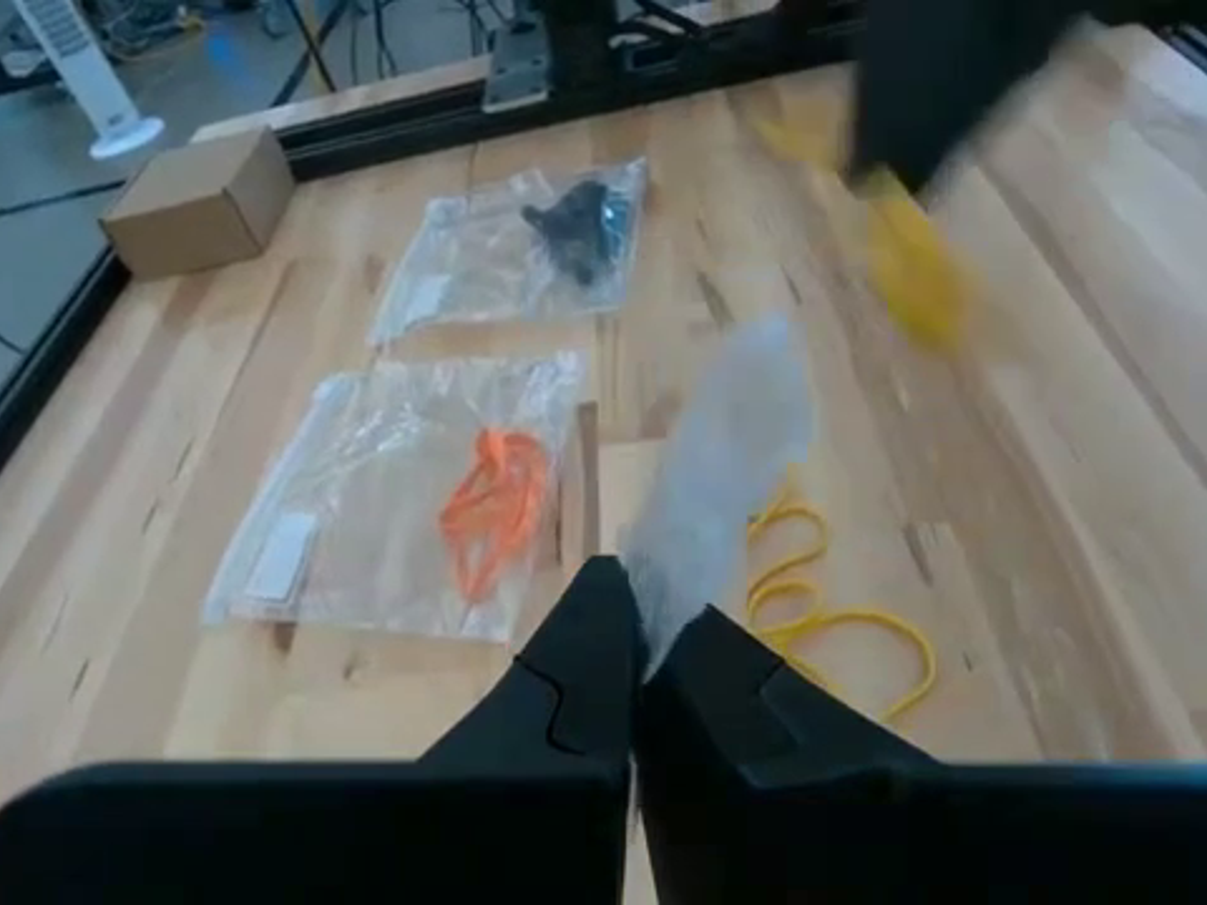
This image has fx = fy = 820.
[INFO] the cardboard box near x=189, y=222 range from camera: 57 cm
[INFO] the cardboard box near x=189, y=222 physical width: 14 cm
